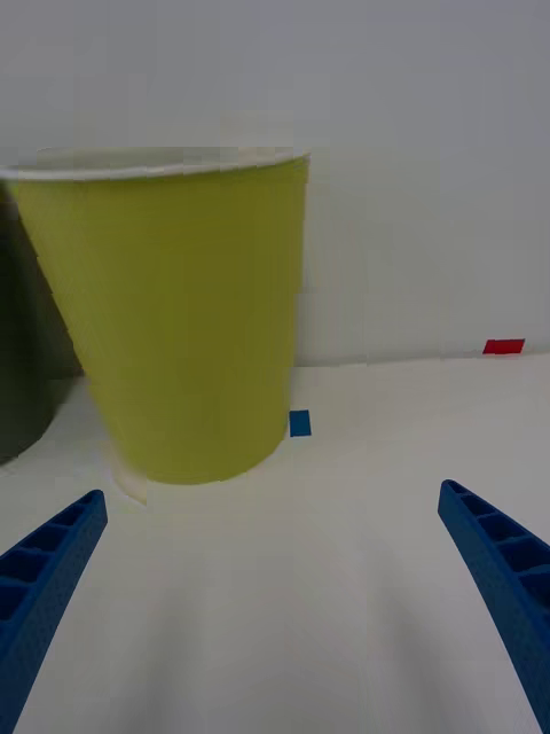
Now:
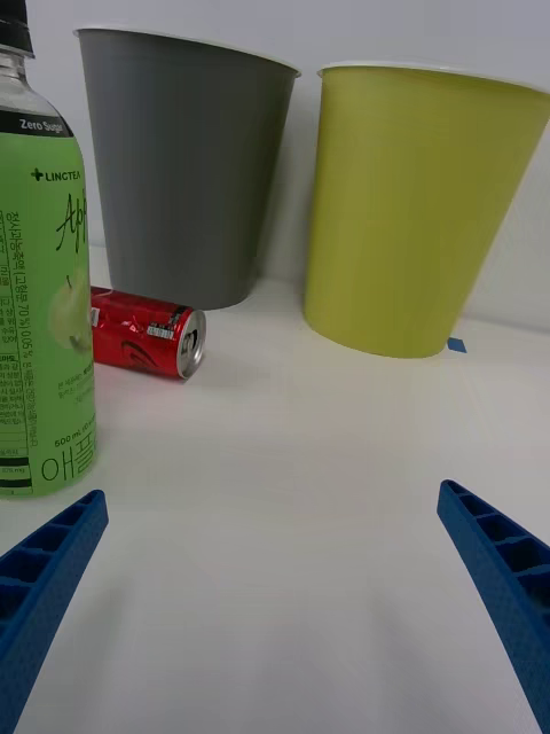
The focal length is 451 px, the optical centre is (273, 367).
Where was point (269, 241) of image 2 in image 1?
[68, 339]
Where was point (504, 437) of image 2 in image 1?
[336, 601]
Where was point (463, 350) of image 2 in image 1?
[308, 429]
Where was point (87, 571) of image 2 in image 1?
out of view
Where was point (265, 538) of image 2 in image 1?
out of view
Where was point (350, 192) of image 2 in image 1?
[82, 323]
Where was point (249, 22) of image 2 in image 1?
out of view
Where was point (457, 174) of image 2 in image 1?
[196, 286]
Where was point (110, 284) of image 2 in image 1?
out of view
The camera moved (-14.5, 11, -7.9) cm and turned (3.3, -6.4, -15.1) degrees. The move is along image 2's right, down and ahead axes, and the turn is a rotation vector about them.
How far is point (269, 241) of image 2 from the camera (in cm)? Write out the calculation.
Match in image 1: (68, 339)
Lens distortion: small
Corrected for the turn = (68, 339) rotated by (-3.3, 6.4, 15.1) degrees = (137, 322)
Disparity in x = 137 - 269 = -132 px
Pixels from centre = 137 - 273 = -136 px
Depth = (focal length * move right - pixels from centre * move ahead) / disparity = (451 * (-14.5) - (-136) * (-7.9)) / (-132) = (-6539.5 - 1074.4) / (-132) = -7613.9 / (-132) = 57.7 cm
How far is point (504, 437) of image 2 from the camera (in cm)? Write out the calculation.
Match in image 1: (336, 601)
Lens distortion: small
Corrected for the turn = (336, 601) rotated by (-3.3, 6.4, 15.1) degrees = (320, 654)
Disparity in y = 654 - 437 = 217 px
Pixels from centre = 654 - 367 = 287 px
Depth = (focal length * move down - pixels from centre * move ahead) / disparity = (451 * 11 - 287 * (-7.9)) / 217 = (4961 - (-2267.3)) / 217 = 7228.3 / 217 = 33.3 cm
